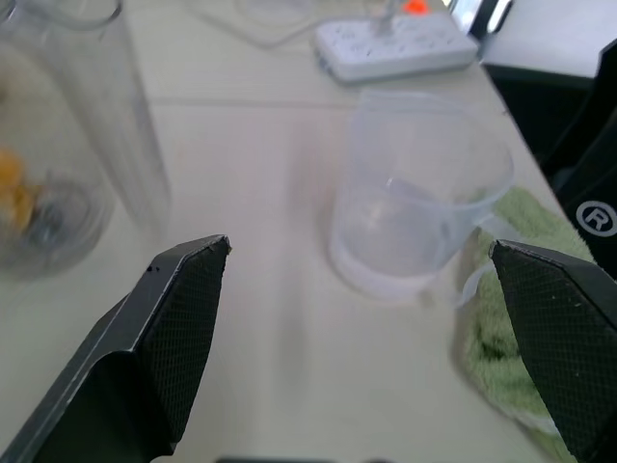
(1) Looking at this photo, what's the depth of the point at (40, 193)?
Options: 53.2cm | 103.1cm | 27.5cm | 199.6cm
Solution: 27.5cm
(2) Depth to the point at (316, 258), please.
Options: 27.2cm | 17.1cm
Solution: 27.2cm
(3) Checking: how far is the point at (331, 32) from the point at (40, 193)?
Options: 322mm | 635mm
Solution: 322mm
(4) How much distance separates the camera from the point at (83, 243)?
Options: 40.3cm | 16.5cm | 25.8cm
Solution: 25.8cm
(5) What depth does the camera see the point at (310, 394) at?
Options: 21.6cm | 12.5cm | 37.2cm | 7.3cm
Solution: 21.6cm
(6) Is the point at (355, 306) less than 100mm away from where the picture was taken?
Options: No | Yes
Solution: No
